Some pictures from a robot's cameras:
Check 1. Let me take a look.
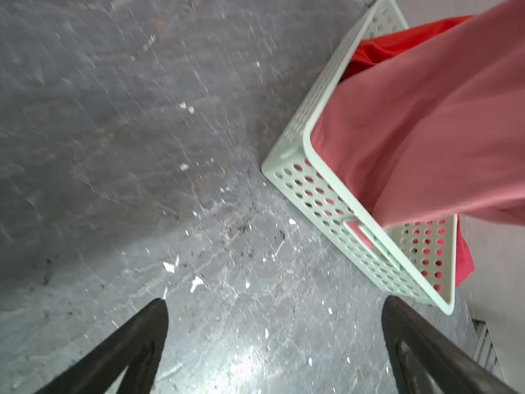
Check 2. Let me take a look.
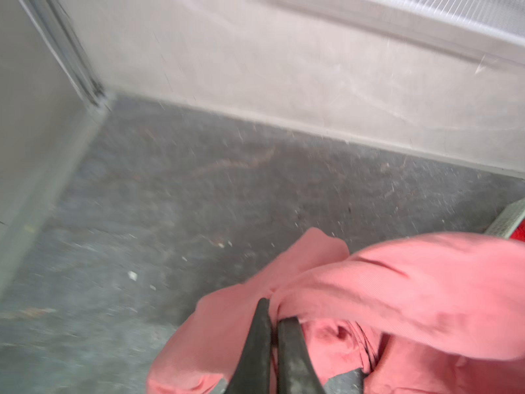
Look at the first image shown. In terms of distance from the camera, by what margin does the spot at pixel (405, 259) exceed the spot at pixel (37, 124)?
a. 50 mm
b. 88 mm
a
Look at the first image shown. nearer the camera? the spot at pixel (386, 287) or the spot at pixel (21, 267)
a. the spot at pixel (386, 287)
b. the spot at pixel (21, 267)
b
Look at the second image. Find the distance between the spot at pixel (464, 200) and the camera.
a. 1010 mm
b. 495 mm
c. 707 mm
b
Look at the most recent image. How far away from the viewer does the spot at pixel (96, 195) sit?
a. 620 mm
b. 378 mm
b
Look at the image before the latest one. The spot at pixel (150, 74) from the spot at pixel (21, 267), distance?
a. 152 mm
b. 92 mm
a
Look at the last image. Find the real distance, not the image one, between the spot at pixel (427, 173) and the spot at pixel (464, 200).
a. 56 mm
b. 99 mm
b
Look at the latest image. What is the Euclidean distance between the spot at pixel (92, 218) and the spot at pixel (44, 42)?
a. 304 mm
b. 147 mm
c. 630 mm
a
